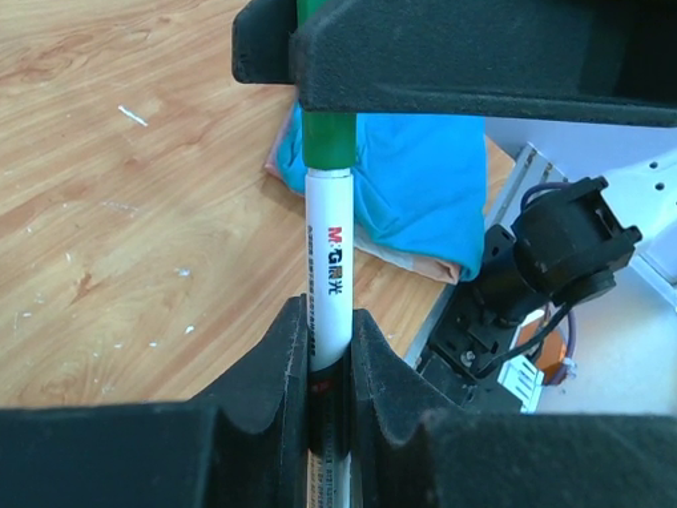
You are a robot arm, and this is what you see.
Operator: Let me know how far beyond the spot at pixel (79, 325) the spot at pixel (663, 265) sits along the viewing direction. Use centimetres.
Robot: It's 40.4 cm deeper.
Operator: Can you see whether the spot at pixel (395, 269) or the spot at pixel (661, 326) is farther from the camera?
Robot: My answer is the spot at pixel (661, 326).
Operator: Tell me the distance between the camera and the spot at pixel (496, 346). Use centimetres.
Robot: That's 47.2 cm.
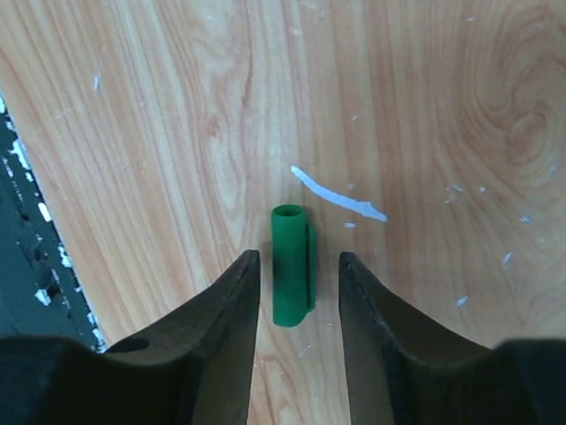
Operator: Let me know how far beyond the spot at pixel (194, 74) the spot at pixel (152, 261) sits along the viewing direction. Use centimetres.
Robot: It's 3.5 cm deeper.
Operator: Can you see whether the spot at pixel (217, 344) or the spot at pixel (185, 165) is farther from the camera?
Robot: My answer is the spot at pixel (185, 165).
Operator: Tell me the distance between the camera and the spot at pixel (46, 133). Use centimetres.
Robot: That's 15.7 cm.
